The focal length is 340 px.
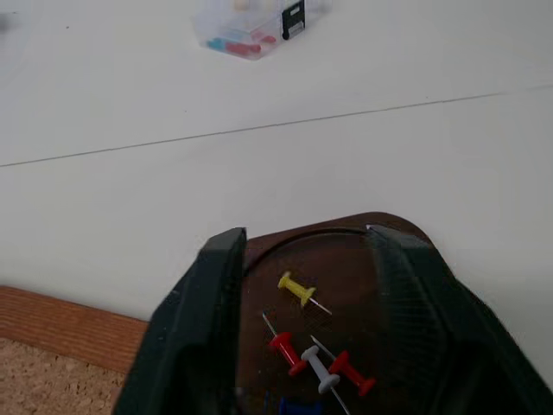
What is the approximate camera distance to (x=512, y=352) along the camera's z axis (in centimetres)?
6.1

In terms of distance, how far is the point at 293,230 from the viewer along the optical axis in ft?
0.54

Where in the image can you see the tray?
[346, 251]

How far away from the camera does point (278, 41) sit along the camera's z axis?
0.30m

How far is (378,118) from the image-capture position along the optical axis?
21.9cm

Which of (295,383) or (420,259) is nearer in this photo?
(420,259)

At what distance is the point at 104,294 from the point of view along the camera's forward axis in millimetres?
163

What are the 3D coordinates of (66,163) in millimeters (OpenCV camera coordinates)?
(-142, -30, 231)

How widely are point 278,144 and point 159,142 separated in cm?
8.4

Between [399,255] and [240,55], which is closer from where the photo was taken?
[399,255]

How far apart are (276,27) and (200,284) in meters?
0.28

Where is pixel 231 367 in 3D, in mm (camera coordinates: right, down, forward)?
(-9, 33, 69)

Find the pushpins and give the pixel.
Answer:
[315,349]

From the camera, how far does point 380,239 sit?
0.09 metres

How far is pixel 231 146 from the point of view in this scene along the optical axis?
22.1 cm

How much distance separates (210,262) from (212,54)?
27.7 centimetres

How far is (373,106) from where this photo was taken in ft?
0.75

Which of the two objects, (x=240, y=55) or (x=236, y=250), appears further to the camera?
(x=240, y=55)

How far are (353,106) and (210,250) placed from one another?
184 millimetres
